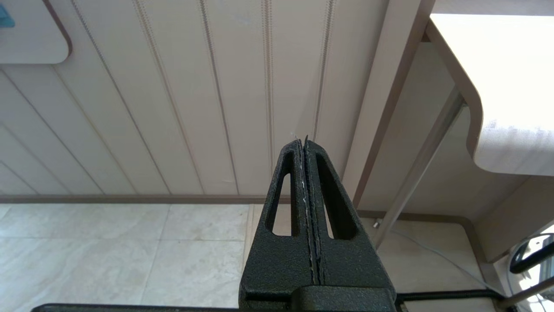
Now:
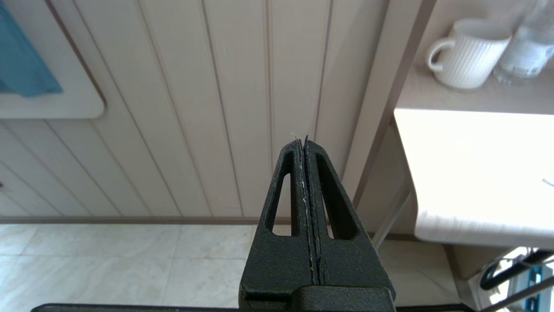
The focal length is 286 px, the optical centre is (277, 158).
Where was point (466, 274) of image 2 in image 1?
[491, 257]
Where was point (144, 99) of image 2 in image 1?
[117, 38]
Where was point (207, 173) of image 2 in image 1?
[197, 139]
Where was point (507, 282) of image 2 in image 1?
[538, 266]
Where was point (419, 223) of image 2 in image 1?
[482, 142]
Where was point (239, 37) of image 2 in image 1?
out of view
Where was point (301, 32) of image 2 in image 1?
out of view
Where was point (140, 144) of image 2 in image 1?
[117, 100]
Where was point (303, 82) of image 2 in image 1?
[308, 13]
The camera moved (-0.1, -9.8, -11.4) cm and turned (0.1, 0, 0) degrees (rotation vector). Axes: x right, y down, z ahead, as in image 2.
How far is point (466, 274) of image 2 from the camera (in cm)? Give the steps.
In image 1: (491, 257)
Lens distortion: small
With the camera's turn undone = (491, 257) rotated by (-0.1, 0, 0) degrees = (491, 258)
Parallax in x = 491 − 466 = 25 px
Pixels from centre = 491 − 277 = 214 px
Depth = (focal length × move right − pixels from centre × move ahead) ÷ parallax = (286 × (-0.1) − 214 × (-11.4)) ÷ 25 = (-28.6 − (-2439.6)) ÷ 25 = 2411 ÷ 25 = 96.4 cm
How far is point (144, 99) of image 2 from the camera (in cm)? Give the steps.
In image 1: (117, 38)
Lens distortion: small
With the camera's turn undone = (117, 38) rotated by (-0.1, 0, 0) degrees = (117, 39)
Parallax in y = 39 − 99 = -60 px
Pixels from centre = 39 − 158 = -119 px
Depth = (focal length × move down − pixels from centre × move ahead) ÷ parallax = (286 × (-9.8) − (-119) × (-11.4)) ÷ (-60) = (-2802.8 − 1356.6) ÷ (-60) = -4159.4 ÷ (-60) = 69.3 cm
